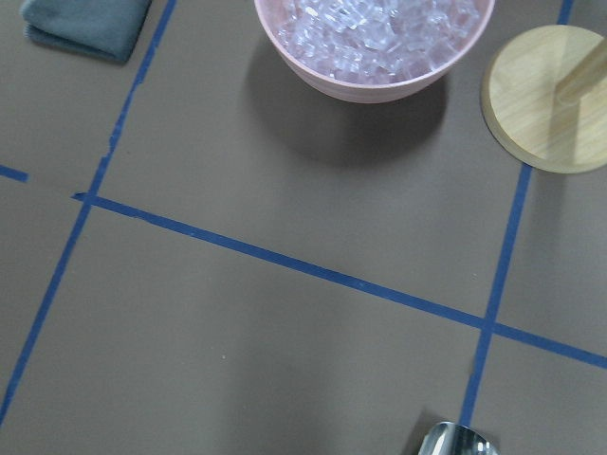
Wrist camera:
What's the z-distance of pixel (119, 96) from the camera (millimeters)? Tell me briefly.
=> Roughly 456 millimeters.
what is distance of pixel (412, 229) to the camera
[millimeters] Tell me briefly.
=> About 415 millimeters from the camera.
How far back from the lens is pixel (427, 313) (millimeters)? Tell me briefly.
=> 401 millimeters.
